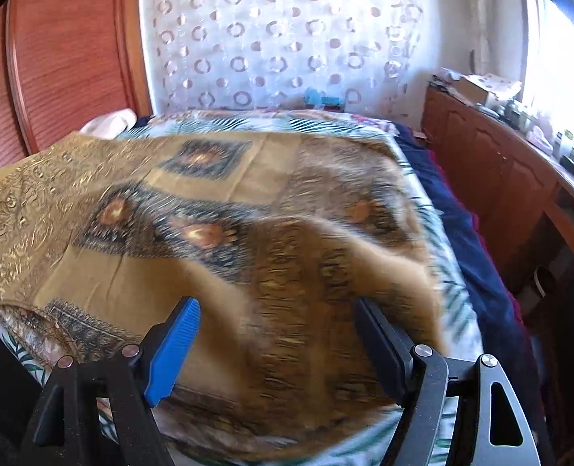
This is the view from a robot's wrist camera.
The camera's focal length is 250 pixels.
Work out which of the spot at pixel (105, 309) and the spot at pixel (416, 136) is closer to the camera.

The spot at pixel (105, 309)

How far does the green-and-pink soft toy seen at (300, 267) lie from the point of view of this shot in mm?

Not visible

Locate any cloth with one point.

(116, 274)

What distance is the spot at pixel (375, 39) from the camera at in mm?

Roughly 1382 mm

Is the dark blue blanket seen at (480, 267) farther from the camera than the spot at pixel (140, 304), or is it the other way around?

The dark blue blanket seen at (480, 267)

